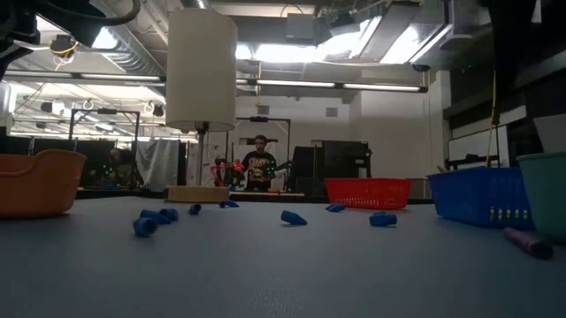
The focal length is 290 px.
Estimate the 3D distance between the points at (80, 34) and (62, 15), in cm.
1.7
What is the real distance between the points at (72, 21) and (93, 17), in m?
0.017
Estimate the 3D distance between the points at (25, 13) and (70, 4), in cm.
3.4
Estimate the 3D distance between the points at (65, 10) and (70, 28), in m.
0.014
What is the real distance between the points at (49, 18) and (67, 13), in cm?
1.3
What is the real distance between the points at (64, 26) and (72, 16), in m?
0.011
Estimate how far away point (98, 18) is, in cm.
25.4
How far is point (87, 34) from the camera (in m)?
0.252
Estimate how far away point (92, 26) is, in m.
0.253
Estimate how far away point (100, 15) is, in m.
0.254
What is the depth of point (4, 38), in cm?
21.6
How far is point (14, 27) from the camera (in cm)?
19.3
